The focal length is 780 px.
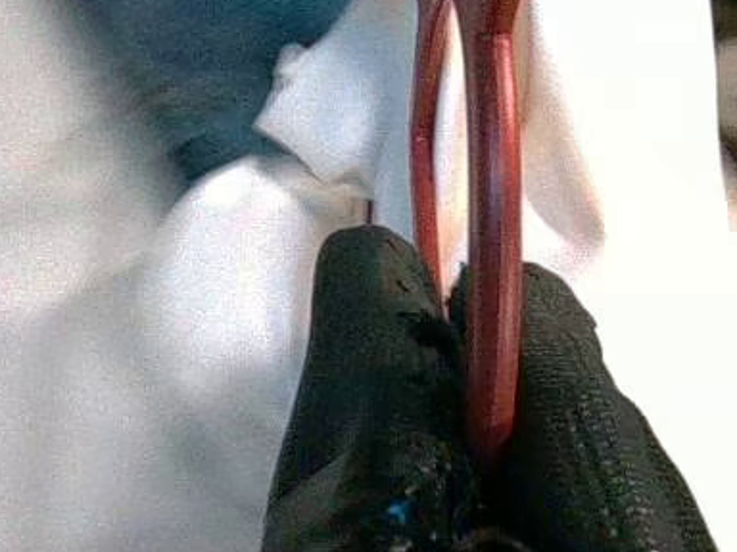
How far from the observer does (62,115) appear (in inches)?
10.80

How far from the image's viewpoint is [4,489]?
19.8cm

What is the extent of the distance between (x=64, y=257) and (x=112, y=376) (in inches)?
1.67

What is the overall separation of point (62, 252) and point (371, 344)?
0.201 meters

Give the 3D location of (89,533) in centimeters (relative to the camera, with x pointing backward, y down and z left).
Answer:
(-20.3, 6.6, 7.1)

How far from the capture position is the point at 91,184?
26.4 centimetres

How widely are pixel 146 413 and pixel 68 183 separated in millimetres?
86

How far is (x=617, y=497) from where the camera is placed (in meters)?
0.058

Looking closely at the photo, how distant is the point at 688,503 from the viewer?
0.062 metres

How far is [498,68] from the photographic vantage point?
0.211 ft

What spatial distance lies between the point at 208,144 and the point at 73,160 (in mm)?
46

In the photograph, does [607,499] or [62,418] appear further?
[62,418]

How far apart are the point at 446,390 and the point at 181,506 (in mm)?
172

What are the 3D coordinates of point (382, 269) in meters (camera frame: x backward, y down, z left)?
(-0.079, -0.001, -0.002)

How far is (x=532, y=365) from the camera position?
0.219 ft

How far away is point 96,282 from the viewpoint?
0.244 m

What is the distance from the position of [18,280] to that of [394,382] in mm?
198

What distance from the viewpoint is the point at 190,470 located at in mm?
225

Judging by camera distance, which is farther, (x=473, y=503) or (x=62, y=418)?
(x=62, y=418)

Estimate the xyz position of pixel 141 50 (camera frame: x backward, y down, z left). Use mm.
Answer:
(-298, -88, 88)
